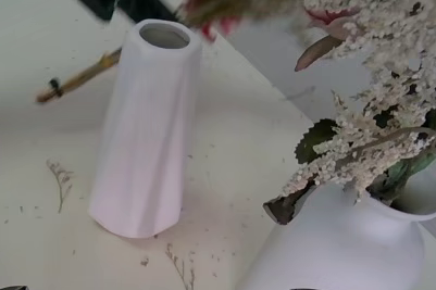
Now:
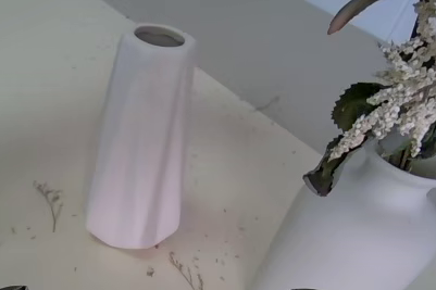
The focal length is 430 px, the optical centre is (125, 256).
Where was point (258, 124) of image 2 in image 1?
[287, 114]
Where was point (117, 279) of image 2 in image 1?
[112, 265]
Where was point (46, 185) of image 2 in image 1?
[58, 165]
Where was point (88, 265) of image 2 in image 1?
[86, 249]
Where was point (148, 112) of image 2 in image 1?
[148, 111]
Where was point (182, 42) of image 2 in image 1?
[187, 42]
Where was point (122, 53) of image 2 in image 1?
[125, 52]
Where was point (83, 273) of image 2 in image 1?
[80, 256]
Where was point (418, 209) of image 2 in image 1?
[398, 238]
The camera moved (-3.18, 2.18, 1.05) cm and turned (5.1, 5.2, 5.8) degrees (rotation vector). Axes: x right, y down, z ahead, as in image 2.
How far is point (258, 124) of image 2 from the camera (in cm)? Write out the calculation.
In image 1: (287, 114)
Lens distortion: small
Without the rotation = (287, 114) rotated by (-5.1, -5.2, -5.8) degrees = (228, 146)
Shift in x = 228 - 258 = -30 px
Pixels from centre = 228 - 125 = 103 px
Depth = (focal length × move right - pixels from centre × move ahead) / shift = (430 × (-3.18) - 103 × 1.05) / (-30) = (-1367.4 - 108.15) / (-30) = -1475.55 / (-30) = 49.2 cm
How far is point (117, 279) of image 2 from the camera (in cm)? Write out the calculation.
In image 1: (112, 265)
Lens distortion: small
Without the rotation = (112, 265) rotated by (-5.1, -5.2, -5.8) degrees = (76, 307)
Shift in x = 76 - 117 = -41 px
Pixels from centre = 76 - 125 = -49 px
Depth = (focal length × move right - pixels from centre × move ahead) / shift = (430 × (-3.18) - (-49) × 1.05) / (-41) = (-1367.4 - (-51.45)) / (-41) = -1315.95 / (-41) = 32.1 cm
